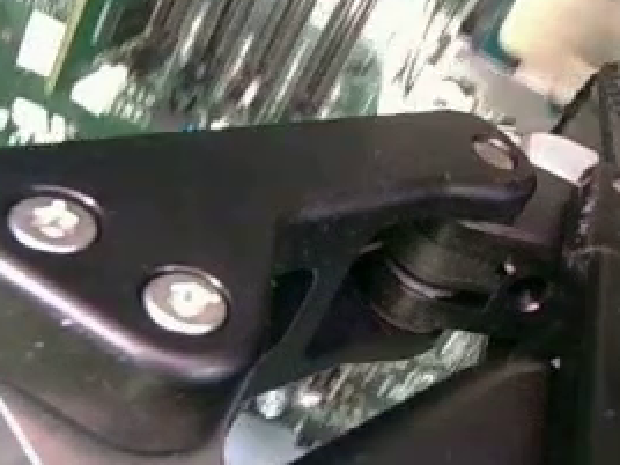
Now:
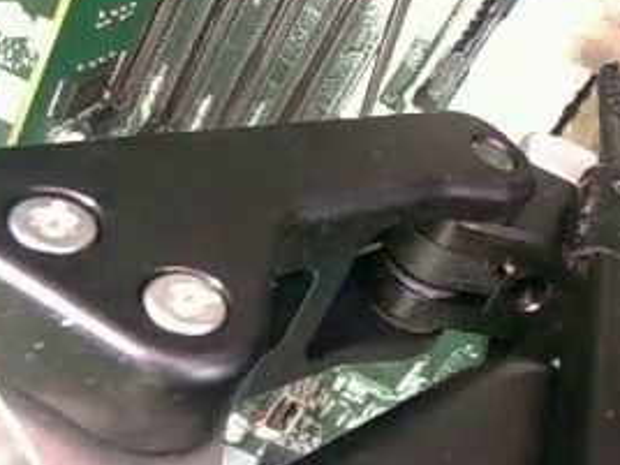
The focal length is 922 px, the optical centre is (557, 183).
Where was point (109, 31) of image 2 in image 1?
out of view
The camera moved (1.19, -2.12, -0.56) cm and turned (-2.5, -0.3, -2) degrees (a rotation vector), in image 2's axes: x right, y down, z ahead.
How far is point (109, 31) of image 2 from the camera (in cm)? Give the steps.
In image 1: out of view, so can't triangulate
Depth by eye ≈ 15.9 cm
